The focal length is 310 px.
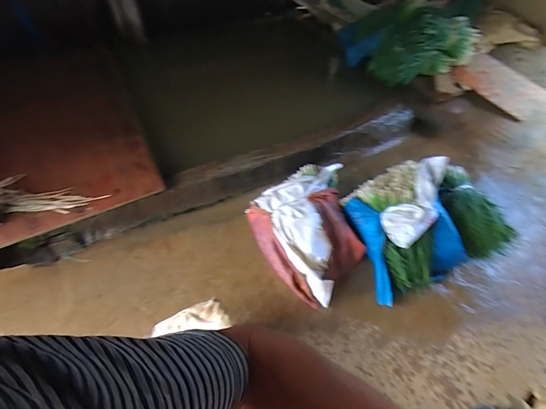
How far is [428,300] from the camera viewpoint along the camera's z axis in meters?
1.51

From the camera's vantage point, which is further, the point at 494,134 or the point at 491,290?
the point at 494,134

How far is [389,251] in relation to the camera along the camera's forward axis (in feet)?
4.77

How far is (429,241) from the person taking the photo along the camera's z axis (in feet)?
4.95

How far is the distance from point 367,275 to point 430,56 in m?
1.62

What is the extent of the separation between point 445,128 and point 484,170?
0.38 metres

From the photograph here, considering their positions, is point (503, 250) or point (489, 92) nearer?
point (503, 250)

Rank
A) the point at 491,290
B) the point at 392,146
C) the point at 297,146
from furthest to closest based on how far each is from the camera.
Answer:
the point at 392,146, the point at 297,146, the point at 491,290

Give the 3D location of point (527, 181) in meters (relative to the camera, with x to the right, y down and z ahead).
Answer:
(1.582, -0.146, 1.937)

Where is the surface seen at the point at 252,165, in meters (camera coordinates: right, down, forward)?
(-0.125, -0.233, 1.852)

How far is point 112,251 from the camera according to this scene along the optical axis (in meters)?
1.65

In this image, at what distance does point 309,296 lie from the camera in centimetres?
146.6

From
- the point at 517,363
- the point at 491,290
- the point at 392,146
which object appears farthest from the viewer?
the point at 392,146

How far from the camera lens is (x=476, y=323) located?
1.44 meters

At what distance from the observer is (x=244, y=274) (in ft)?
5.11

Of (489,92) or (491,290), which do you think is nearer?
(491,290)

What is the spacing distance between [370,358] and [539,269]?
103.4cm

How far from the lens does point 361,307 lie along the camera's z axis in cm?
149.0

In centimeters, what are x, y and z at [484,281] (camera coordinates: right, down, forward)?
(107.6, 39.3, 158.5)

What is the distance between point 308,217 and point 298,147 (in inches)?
25.35

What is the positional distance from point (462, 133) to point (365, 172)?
767 millimetres

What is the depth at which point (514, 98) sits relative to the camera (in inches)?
84.66

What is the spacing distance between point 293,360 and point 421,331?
4.550 feet
